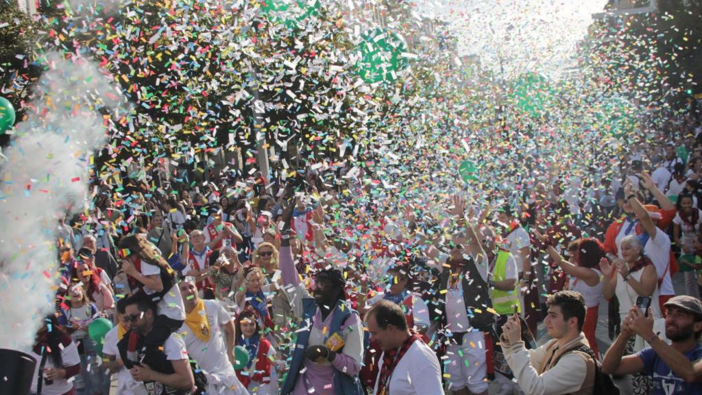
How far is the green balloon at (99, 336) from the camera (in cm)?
799.2
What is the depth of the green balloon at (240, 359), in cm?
685.5
